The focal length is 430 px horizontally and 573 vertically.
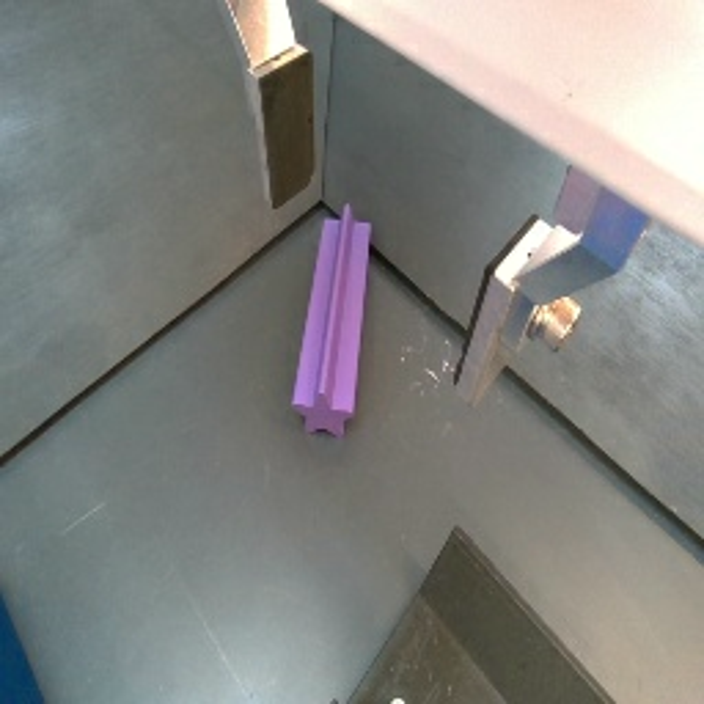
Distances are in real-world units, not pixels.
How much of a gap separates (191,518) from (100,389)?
0.118 meters

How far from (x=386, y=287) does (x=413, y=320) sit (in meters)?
0.036

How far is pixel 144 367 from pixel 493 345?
0.991 feet

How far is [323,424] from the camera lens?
12.18 inches

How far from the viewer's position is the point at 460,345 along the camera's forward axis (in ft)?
1.171

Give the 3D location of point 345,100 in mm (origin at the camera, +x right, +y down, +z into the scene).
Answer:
(1, -186, 417)

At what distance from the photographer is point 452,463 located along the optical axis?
30.9 centimetres

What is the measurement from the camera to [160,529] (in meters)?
0.285

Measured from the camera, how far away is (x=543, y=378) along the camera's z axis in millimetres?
322

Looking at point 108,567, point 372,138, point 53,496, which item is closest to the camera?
point 108,567

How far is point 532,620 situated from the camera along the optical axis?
22.6 centimetres

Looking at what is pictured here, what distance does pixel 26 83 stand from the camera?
0.984 feet

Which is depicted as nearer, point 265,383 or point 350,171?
point 265,383

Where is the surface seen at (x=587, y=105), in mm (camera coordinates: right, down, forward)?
(36, -28, 64)

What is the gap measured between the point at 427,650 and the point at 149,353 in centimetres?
26.6

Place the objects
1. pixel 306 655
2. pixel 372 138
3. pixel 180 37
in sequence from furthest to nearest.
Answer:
pixel 372 138 → pixel 180 37 → pixel 306 655

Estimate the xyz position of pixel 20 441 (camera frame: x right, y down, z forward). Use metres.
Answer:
(-0.232, 0.047, 0.306)

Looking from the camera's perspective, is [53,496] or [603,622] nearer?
[603,622]

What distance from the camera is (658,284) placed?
28.8 cm

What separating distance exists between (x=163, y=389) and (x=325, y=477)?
0.140m

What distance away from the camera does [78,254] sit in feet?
1.048

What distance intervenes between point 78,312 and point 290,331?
16.0 cm

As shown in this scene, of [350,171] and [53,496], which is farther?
[350,171]
